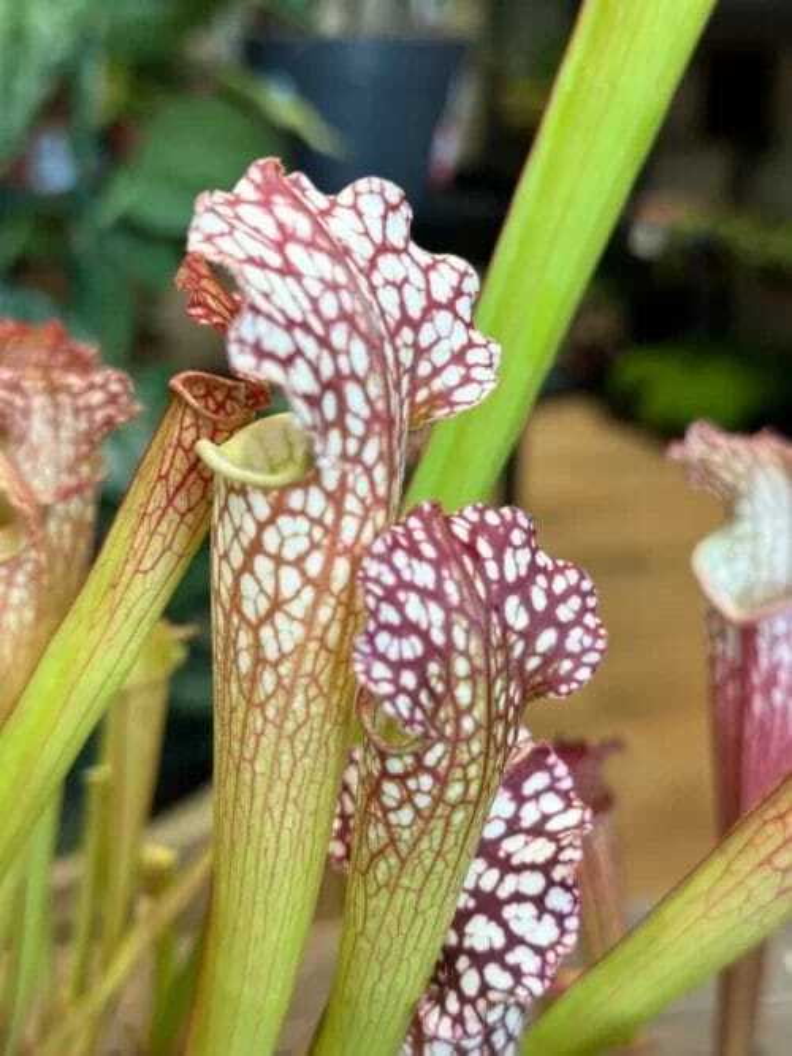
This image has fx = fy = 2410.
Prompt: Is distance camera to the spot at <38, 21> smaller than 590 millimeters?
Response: No

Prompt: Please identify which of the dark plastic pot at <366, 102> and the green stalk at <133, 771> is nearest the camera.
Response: The green stalk

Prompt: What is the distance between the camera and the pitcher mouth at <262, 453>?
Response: 482 millimeters

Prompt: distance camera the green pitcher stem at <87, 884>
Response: 615 millimeters

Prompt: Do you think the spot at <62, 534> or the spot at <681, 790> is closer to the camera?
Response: The spot at <62, 534>

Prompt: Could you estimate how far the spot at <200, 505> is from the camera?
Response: 498 millimeters

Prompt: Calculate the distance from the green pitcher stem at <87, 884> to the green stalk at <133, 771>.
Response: 42 millimeters

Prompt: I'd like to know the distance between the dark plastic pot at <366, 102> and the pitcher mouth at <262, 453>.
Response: 1333 millimeters

